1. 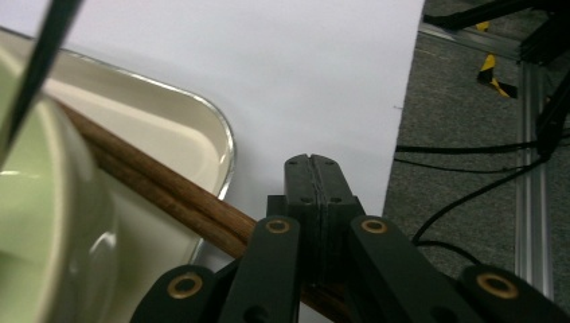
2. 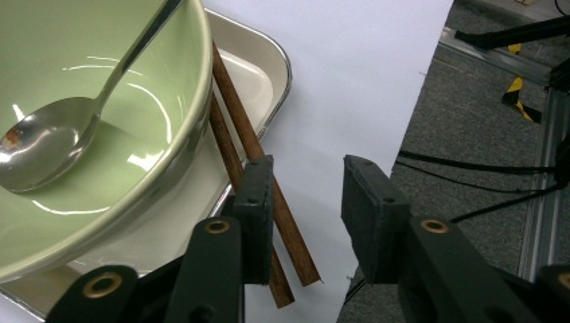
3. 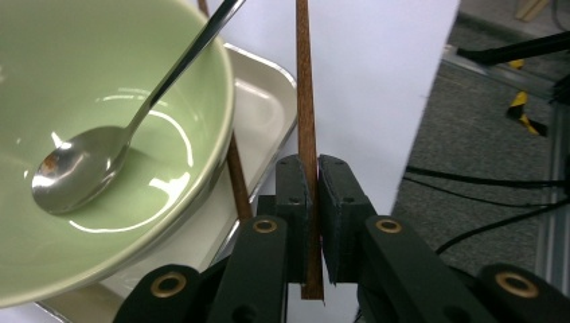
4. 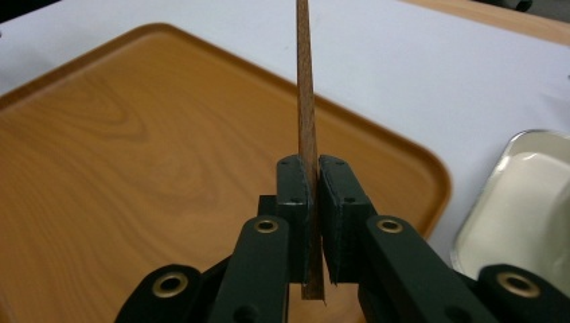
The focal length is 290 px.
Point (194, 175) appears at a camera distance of 22.5 centimetres.
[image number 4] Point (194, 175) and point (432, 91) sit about 22.6 centimetres from each other.
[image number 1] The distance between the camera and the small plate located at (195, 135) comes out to 12.9 centimetres.
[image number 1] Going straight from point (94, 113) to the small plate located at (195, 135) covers 4.8 centimetres.
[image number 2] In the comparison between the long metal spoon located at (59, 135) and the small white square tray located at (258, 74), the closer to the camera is the long metal spoon.
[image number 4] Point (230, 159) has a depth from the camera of 23.2 centimetres.
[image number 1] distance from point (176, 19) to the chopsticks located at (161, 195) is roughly 11.0 centimetres
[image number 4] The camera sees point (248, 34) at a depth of 35.0 centimetres.
